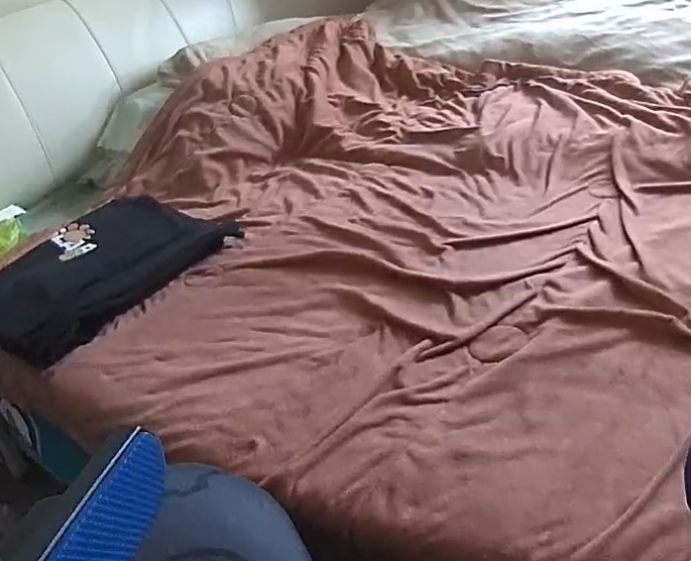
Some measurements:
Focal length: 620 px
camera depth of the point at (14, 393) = 64.2 centimetres
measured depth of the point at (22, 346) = 61.6 centimetres
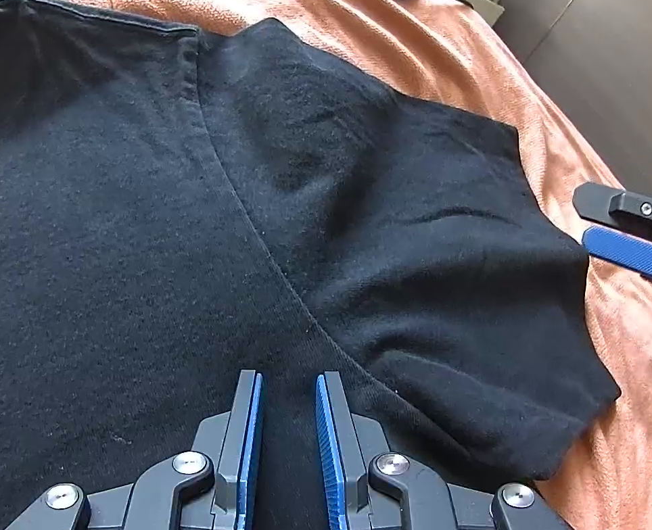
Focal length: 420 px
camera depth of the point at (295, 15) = 19.2 centimetres
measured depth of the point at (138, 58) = 14.6 centimetres
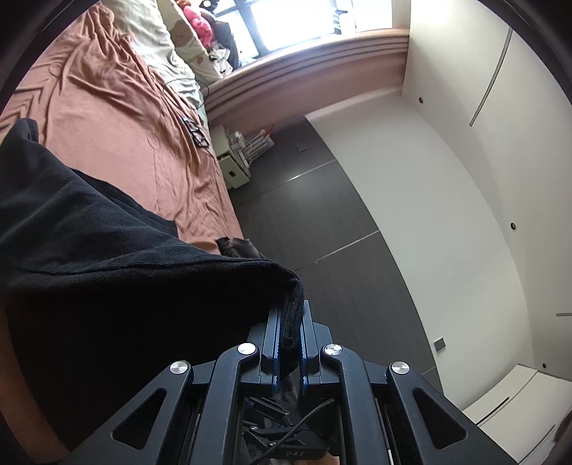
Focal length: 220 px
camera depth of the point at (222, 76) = 124.6 centimetres
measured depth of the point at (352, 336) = 135.8 centimetres
